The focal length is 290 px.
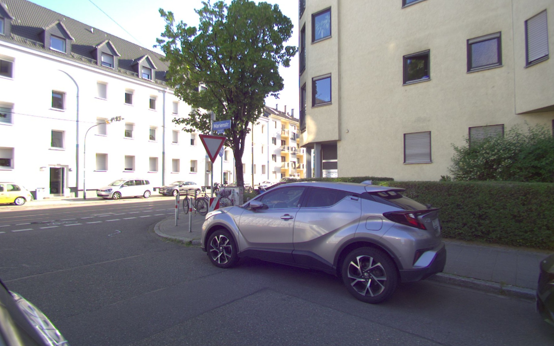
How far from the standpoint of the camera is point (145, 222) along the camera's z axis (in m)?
10.9

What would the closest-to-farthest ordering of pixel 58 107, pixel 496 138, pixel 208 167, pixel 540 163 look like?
pixel 540 163, pixel 496 138, pixel 58 107, pixel 208 167

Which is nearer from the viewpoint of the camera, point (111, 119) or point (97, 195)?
point (97, 195)

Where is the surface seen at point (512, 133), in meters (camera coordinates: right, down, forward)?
(6.73, -1.09, 8.55)

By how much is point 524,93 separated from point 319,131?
6.53 meters

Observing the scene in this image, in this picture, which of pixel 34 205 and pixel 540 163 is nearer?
pixel 540 163

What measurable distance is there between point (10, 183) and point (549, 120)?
1012 inches

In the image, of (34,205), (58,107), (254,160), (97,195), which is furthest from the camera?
(254,160)

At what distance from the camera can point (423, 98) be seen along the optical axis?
10089 mm

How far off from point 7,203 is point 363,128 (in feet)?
67.8

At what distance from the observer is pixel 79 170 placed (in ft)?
77.9

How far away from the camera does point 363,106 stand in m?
11.4

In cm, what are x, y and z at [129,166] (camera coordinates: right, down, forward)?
(-1402, -61, 2776)

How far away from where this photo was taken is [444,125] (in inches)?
381

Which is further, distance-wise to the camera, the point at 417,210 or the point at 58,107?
the point at 58,107

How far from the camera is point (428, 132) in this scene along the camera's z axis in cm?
1000

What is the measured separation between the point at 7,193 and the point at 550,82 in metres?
25.3

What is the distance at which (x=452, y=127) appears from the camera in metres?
9.53

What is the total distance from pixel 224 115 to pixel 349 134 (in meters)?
5.74

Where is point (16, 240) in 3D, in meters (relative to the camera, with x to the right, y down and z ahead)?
(-6.56, 1.65, 7.30)

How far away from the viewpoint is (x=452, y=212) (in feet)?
25.9

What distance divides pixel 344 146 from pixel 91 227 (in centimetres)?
958

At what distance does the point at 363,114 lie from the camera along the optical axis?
37.3 ft
